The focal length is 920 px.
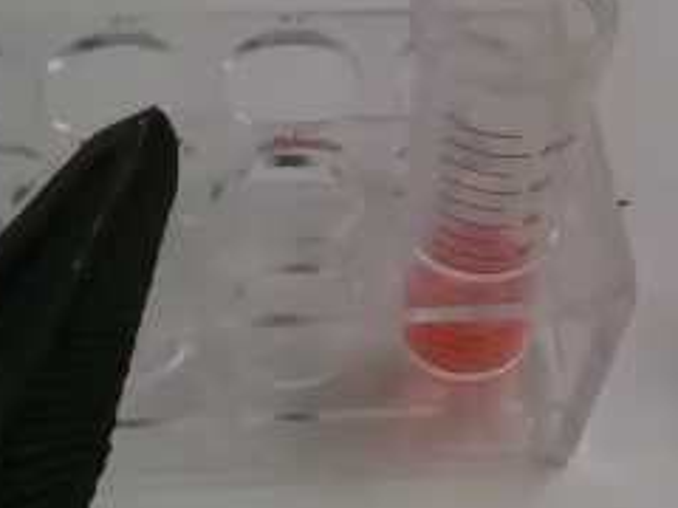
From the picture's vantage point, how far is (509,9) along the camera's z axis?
13.2 cm

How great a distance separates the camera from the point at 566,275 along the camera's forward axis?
0.17 meters

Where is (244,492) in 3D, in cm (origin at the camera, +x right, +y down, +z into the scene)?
(-2.0, 5.3, 21.2)

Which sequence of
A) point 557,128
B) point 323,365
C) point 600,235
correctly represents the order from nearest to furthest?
point 557,128
point 600,235
point 323,365

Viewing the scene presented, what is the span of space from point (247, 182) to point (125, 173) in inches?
2.92

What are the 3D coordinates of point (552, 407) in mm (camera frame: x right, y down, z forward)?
(49, 35, 207)

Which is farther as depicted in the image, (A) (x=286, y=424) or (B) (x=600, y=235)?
(A) (x=286, y=424)

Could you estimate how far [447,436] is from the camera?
218mm

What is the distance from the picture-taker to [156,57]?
0.20 m

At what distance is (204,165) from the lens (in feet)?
0.60

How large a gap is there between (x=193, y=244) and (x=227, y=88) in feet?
0.13

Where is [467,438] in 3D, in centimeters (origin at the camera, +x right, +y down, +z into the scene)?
(3.1, 4.3, 21.7)

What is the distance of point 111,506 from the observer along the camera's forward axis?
212 millimetres

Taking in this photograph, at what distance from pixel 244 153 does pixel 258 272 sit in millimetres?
27

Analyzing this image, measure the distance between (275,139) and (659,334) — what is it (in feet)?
0.37

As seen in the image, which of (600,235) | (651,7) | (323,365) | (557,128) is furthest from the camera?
(651,7)

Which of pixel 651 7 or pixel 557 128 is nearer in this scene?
pixel 557 128

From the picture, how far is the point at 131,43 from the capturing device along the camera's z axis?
0.20 meters

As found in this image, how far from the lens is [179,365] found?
0.21 meters

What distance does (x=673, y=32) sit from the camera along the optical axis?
0.967 feet

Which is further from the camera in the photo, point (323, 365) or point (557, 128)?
point (323, 365)

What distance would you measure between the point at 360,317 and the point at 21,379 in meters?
0.09

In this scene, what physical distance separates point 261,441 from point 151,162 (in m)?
0.12
